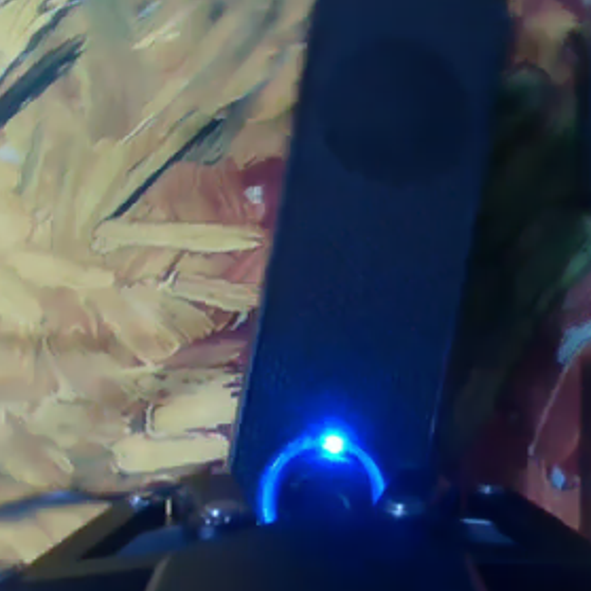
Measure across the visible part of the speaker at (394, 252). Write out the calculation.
True size ≈ 5.4 cm
Edges: (276, 231), (464, 265)
Size in pixels = √((464 − 276)² + (265 − 231)²) = 191 px
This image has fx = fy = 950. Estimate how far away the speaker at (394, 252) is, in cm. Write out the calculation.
Distance = focal length × true size / size in pixels = 950 × 5.4 / 191 = 26.9 cm
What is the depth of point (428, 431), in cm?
26.8
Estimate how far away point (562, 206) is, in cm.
32.7
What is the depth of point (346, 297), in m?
0.269
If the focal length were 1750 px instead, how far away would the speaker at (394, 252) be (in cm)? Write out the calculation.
Distance = focal length × true size / size in pixels = 1750 × 5.4 / 191 = 49.5 cm
